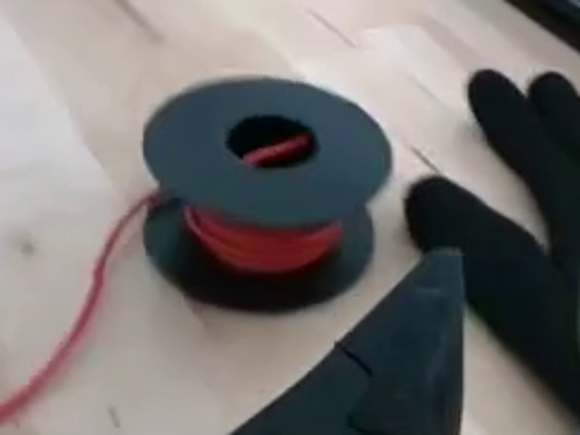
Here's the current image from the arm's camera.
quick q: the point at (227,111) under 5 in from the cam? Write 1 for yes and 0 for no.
0

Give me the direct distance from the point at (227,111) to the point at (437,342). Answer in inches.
6.3 in

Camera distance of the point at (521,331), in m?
0.210 m

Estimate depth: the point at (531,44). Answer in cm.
35.4 cm

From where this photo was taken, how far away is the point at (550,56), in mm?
346 mm

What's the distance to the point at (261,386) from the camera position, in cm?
20.1 cm

